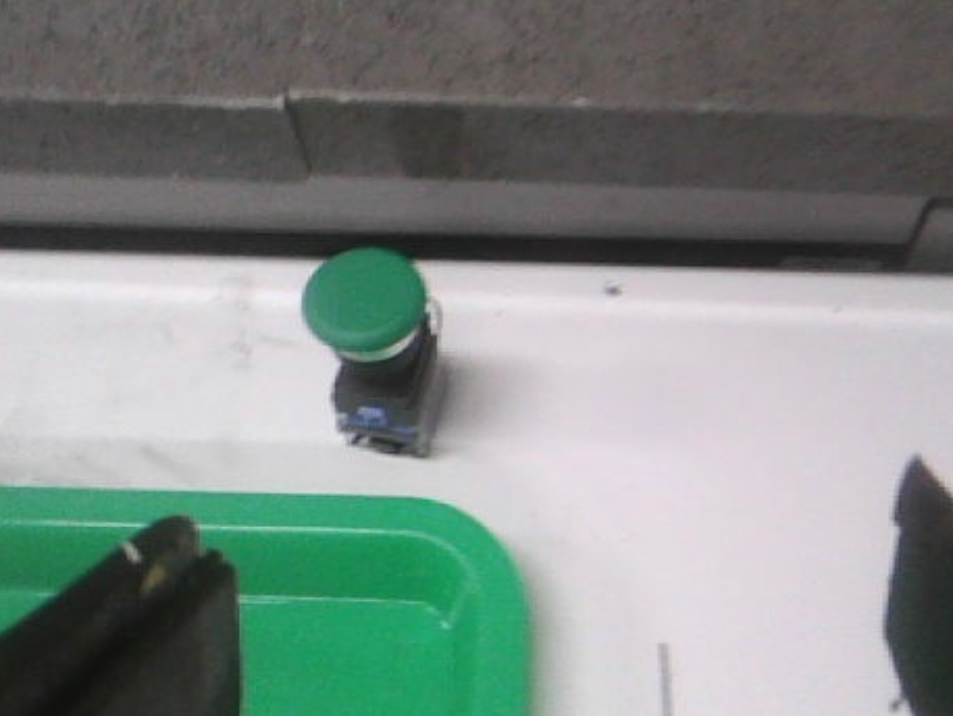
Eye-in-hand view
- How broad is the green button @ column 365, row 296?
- Around 0.037 meters
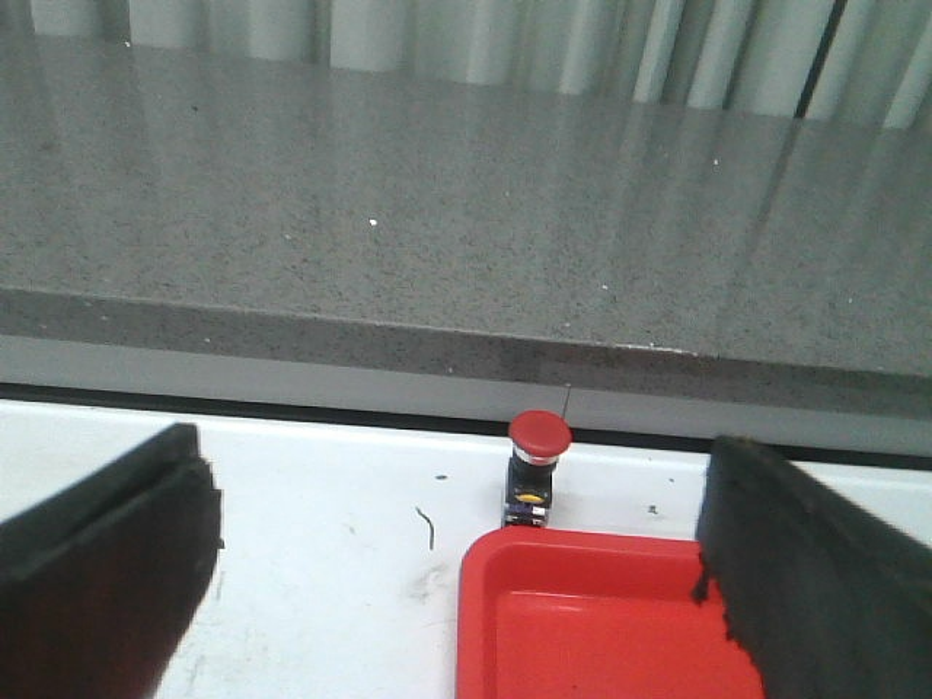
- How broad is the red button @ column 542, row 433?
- Around 0.037 meters
